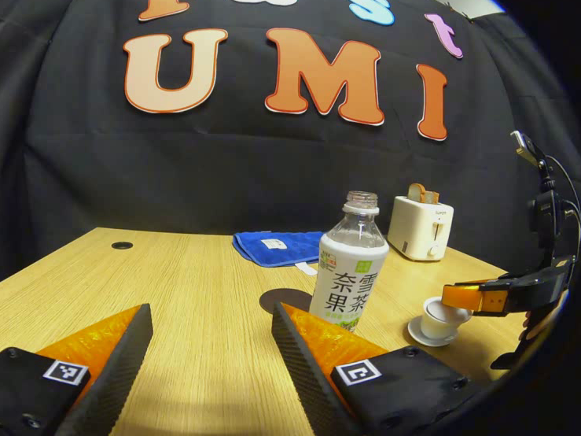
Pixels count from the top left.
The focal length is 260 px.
[request] Which is nearer to us in this shot, point (140, 137) or the dark round coaster located at (285, 297)?
[reply] The dark round coaster located at (285, 297) is closer.
[request] Find the real distance, not the image one, between the dark round coaster located at (285, 297) and point (232, 160). Give it in mm.
[reply] I get 436 mm.
[request] Tell me how far into the scene point (417, 271) sits, measured from the camera. Give it in mm.
[reply] I'd estimate 510 mm.
[request] What's farther from the viewpoint: point (68, 351) or point (38, 164)?
[reply] Farther: point (38, 164)
